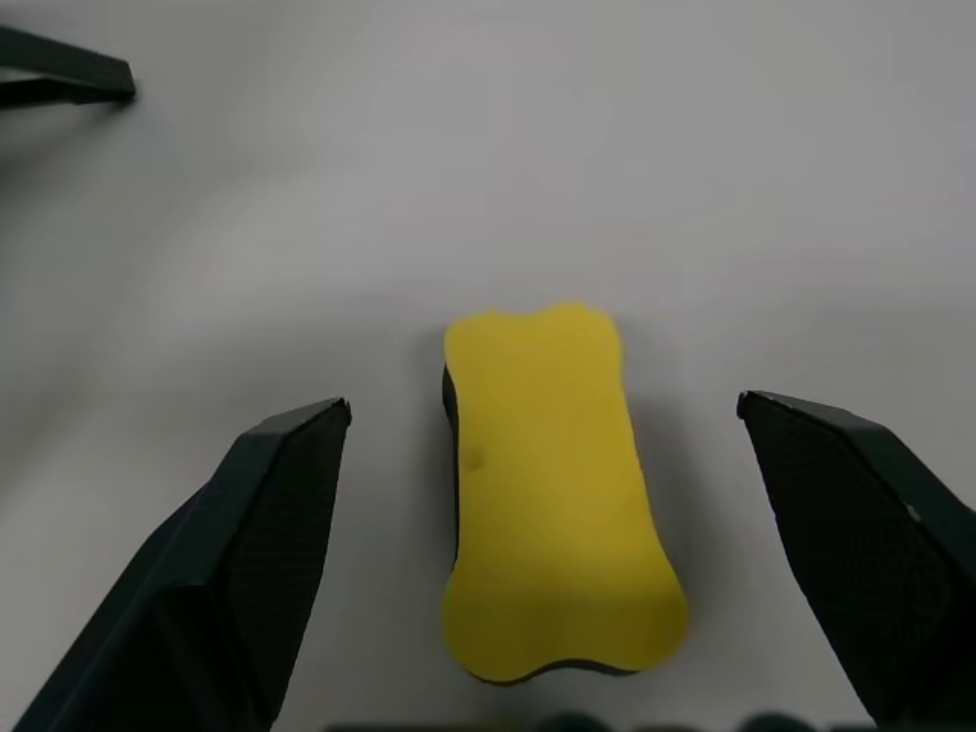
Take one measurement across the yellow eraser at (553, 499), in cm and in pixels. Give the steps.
Physical span ≈ 6.3 cm
Endpoints: (535, 312), (569, 663)
Apparent span = √((569 − 535)² + (663 − 312)²) = 353 px
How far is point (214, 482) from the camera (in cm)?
6.8
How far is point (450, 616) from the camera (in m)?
0.092
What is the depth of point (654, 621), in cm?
9.1
